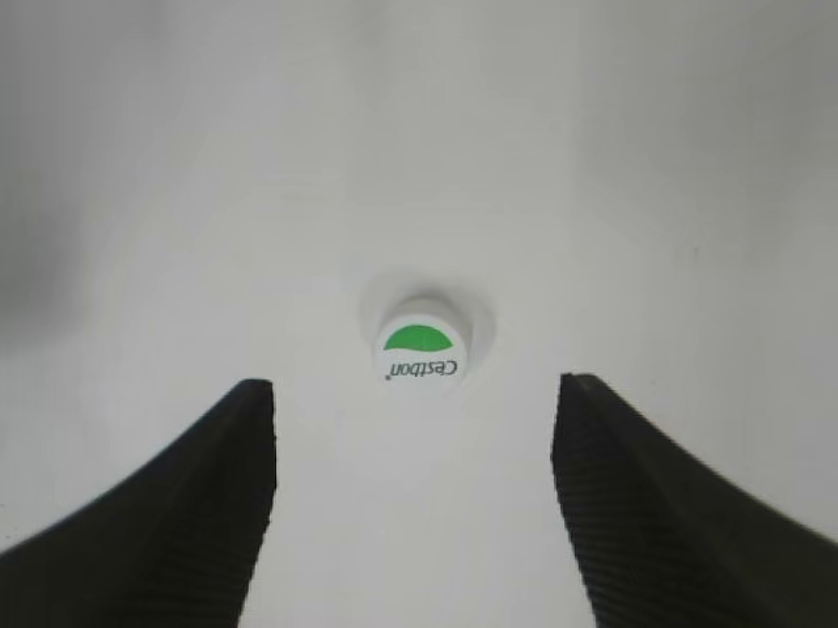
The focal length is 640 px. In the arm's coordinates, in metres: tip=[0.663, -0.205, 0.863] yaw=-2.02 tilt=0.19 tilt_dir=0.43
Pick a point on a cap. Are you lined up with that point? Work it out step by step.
Cap: at (422, 351)
Going straight down, the gripper lands at: (444, 312)
Gap right in the image ≈ -0.006 m
Gap up in the image ≈ -0.011 m
Image right, in the arm's axes = (cos(yaw), sin(yaw)) = (cos(-2.02), sin(-2.02)) = (-0.434, -0.901)
Image up, in the arm's axes = (-sin(yaw), cos(yaw)) = (0.901, -0.434)
Move = gap right × image right + gap up × image up = -0.006 × (-0.434, -0.901) + (-0.011) × (0.901, -0.434) = (-0.007, 0.010) m
Goal = tip + move = (0.663, -0.205) + (-0.007, 0.010) = (0.656, -0.195) m
Distance to move = √((-0.007)² + 0.010²) = 0.012 m
Lined up (within 0.02 m)? 0.012 < 0.02, so yes
